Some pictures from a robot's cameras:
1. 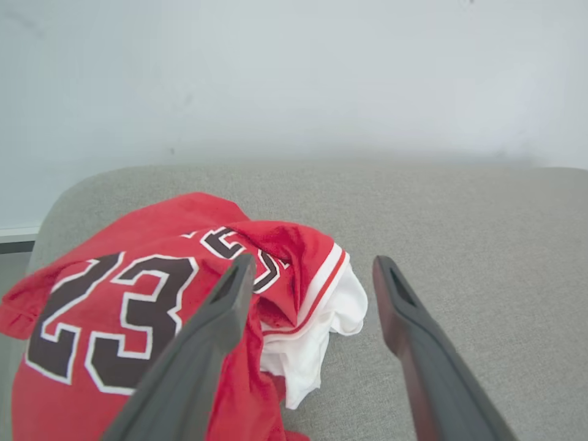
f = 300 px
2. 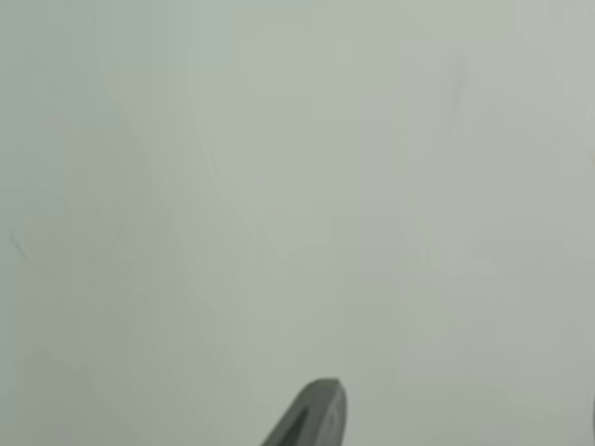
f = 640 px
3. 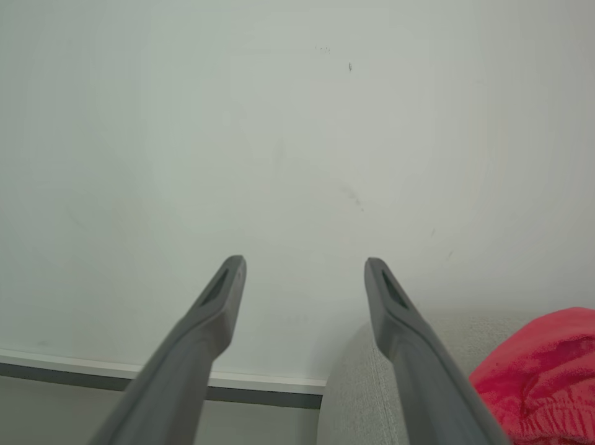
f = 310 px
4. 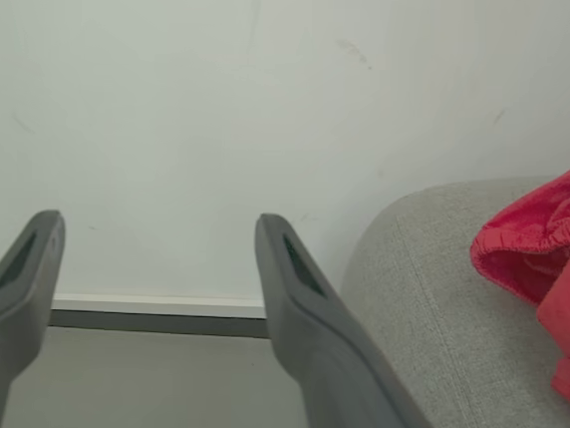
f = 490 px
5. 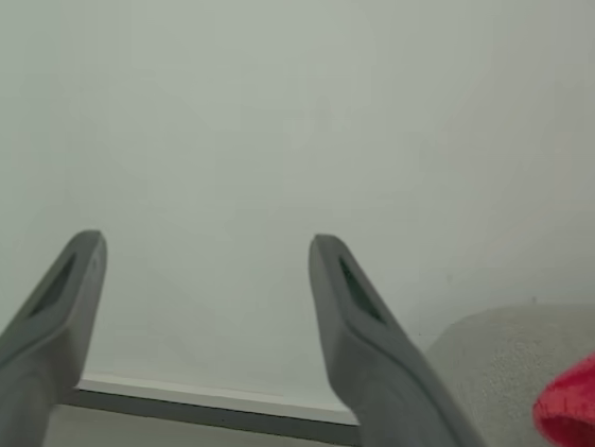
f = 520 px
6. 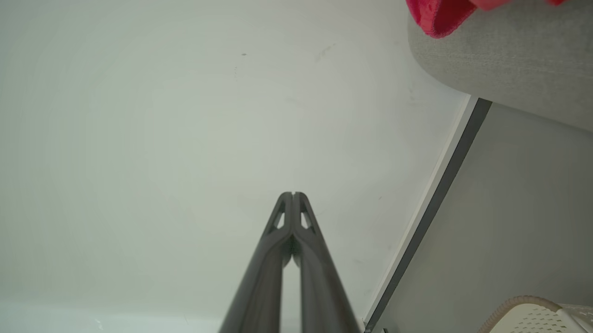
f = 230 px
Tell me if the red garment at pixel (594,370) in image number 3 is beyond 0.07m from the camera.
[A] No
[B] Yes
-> B
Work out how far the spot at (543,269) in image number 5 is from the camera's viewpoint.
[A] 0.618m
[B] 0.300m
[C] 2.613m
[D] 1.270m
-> A
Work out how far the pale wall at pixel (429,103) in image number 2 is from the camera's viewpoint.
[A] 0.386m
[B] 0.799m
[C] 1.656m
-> A
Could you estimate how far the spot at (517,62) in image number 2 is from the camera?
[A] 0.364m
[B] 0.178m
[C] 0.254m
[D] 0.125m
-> A
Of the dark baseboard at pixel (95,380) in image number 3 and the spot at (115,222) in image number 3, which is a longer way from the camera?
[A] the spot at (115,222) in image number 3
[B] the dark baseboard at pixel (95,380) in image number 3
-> B
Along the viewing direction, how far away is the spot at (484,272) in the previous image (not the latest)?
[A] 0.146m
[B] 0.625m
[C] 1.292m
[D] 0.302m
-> B
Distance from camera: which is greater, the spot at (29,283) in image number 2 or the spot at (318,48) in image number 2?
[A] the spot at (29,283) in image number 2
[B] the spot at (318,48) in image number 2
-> A
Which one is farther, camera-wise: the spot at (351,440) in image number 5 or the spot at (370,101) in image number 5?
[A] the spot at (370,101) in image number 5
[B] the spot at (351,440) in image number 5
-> B
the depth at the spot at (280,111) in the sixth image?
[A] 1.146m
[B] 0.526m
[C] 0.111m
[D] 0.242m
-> B
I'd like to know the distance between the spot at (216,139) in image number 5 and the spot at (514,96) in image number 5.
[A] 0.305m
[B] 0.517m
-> A
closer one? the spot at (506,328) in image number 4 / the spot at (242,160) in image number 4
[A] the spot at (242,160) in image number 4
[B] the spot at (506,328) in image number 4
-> B
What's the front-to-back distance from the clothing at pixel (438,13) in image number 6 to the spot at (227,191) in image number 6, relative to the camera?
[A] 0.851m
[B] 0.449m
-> B
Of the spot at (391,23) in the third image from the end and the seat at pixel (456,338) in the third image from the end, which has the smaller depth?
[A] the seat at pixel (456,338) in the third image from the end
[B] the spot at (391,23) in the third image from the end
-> A
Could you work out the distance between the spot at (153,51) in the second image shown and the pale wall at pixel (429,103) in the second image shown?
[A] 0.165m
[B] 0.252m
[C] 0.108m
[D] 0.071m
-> A
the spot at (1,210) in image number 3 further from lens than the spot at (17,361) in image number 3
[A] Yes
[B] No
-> B
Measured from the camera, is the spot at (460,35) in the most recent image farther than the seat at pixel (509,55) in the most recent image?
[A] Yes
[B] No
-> A
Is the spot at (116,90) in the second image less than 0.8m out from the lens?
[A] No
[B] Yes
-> B
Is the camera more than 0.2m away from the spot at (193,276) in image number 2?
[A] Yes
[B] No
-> A
